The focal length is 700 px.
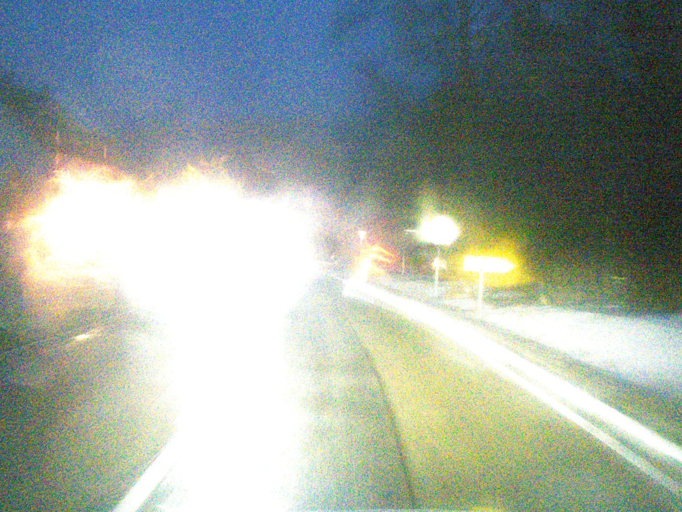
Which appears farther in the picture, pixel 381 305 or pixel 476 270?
pixel 381 305

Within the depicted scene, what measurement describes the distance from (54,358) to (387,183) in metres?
14.6

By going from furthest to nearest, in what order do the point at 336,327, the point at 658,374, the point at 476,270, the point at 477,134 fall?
1. the point at 477,134
2. the point at 476,270
3. the point at 336,327
4. the point at 658,374

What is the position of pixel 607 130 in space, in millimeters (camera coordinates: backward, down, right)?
(-17479, -3023, 6752)

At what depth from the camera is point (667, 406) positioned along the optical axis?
265 inches

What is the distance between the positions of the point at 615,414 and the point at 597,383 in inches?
47.1

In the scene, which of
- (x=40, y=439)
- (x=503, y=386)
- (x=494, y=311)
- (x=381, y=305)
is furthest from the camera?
(x=494, y=311)

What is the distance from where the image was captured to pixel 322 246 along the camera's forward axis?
3052 inches

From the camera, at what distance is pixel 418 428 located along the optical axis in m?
6.31

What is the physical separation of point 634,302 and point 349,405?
33.9 feet

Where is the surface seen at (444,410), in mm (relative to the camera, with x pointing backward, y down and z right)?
(-7021, 1476, 1038)

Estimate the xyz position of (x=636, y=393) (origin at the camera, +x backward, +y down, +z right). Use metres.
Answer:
(-7.25, 1.38, 3.10)

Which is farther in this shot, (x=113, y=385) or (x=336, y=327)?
(x=336, y=327)

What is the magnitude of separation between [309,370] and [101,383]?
8.46ft

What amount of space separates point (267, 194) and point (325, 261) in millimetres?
9402

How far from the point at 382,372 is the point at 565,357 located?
9.76 feet

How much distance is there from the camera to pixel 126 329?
46.7ft

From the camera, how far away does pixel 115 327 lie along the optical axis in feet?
47.1

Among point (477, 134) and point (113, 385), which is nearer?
point (113, 385)

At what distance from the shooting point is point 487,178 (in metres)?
25.6

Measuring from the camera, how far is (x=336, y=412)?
686 centimetres

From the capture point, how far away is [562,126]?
19.6 metres

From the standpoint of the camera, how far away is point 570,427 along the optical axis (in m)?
6.49
